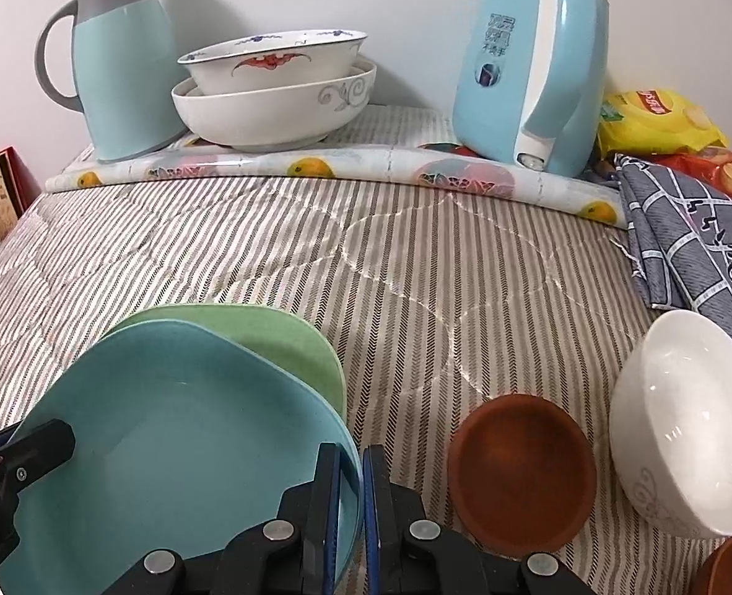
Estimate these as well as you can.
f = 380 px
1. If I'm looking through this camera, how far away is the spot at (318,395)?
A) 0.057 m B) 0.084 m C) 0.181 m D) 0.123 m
D)
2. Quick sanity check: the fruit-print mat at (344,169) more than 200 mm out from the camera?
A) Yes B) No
A)
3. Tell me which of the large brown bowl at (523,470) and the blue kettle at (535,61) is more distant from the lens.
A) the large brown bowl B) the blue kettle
B)
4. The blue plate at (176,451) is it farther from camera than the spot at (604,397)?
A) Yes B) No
B)
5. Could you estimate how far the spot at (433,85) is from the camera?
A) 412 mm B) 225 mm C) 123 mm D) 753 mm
A)
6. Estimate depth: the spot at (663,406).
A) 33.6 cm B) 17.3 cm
B)
